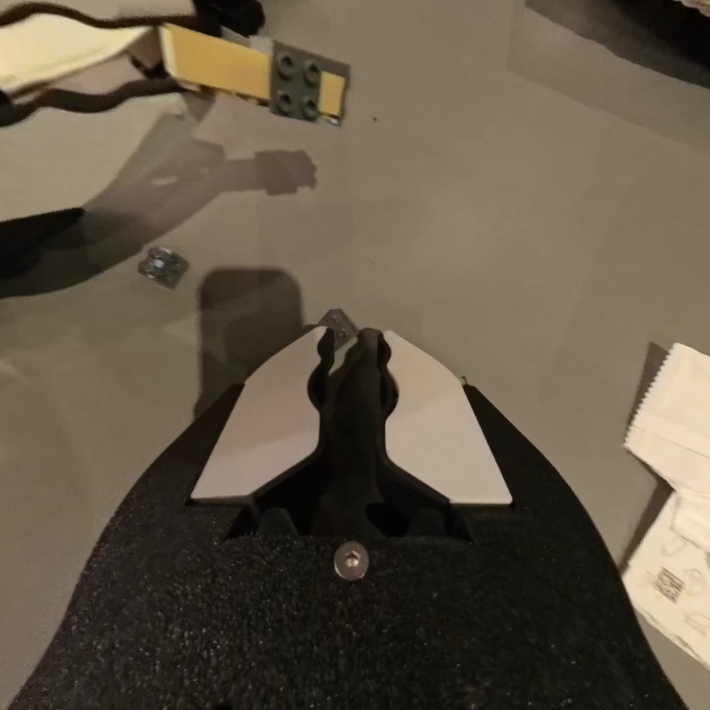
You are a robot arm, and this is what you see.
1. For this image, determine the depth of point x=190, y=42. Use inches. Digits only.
2.9
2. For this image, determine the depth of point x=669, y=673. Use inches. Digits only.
5.6
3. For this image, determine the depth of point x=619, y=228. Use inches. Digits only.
7.0
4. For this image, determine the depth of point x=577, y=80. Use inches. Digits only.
7.4
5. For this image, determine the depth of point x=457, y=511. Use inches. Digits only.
2.4
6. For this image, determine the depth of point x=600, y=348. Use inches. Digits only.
6.5
